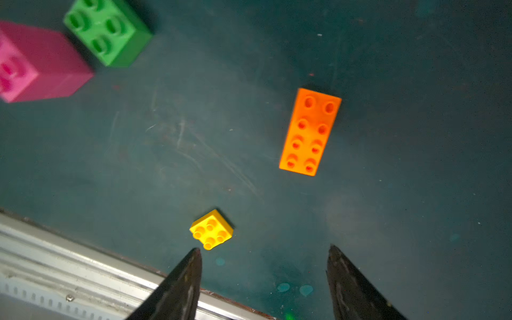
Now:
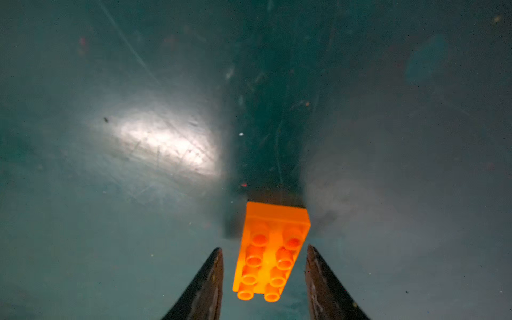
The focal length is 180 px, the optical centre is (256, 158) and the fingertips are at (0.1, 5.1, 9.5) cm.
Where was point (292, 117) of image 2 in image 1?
[351, 28]
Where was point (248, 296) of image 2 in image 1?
[292, 166]
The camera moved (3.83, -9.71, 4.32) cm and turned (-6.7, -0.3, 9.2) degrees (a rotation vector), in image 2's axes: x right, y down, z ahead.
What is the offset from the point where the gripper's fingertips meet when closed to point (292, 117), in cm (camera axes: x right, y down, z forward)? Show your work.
Match in image 1: (351, 28)
Lens distortion: small, but non-square pixels can throw off triangulation
Depth by eye: about 7.6 cm
Right of the camera = (x - centre x) * depth / focal length = (292 - 256) * 7.6 / 180 = 1.5 cm
Down from the camera = (y - centre y) * depth / focal length = (117 - 158) * 7.6 / 180 = -1.7 cm
Offset = (right, down, depth) - fingertips = (1.5, -1.7, 7.6) - (0.1, 5.1, 9.5) = (1.4, -6.8, -1.9) cm
Would closing now pinch that exact spot? no
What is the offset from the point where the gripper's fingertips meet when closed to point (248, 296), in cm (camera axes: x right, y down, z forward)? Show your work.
Match in image 1: (292, 166)
Lens distortion: small
Corrected for the turn = (292, 166) rotated by (6.7, 0.3, -9.2) degrees = (292, 139)
Parallax in y = 139 - 296 = -157 px
Pixels from centre = 139 - 158 = -19 px
Depth = (focal length * move down - pixels from centre * move ahead) / parallax = (180 * (-9.71) - (-19) * 4.32) / (-157) = (-1747.8 - (-82.08)) / (-157) = -1665.72 / (-157) = 10.6 cm
Right of the camera: about -0.5 cm
Down from the camera: about 7.6 cm
Offset = (right, down, depth) - fingertips = (-0.5, 7.6, 10.6) - (0.1, 5.1, 9.5) = (-0.6, 2.5, 1.1) cm
Would closing now pinch that exact spot? no
